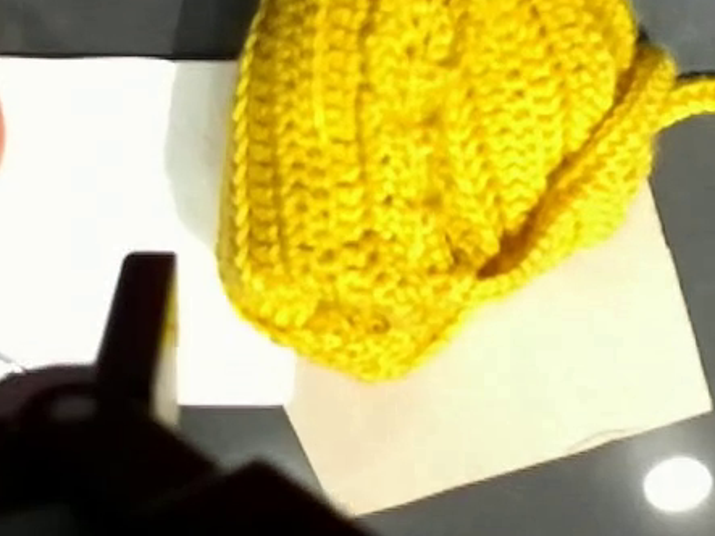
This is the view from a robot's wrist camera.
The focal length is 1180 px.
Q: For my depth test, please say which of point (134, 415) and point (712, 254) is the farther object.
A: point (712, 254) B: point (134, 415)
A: A: point (712, 254)
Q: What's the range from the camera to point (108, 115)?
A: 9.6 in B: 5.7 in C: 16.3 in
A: C: 16.3 in
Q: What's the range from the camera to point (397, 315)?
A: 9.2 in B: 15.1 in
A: B: 15.1 in
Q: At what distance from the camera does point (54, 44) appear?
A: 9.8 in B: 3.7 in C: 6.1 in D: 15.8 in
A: D: 15.8 in
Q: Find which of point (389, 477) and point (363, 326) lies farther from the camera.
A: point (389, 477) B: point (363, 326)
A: A: point (389, 477)
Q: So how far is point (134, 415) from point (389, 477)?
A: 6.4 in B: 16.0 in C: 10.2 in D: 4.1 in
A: B: 16.0 in
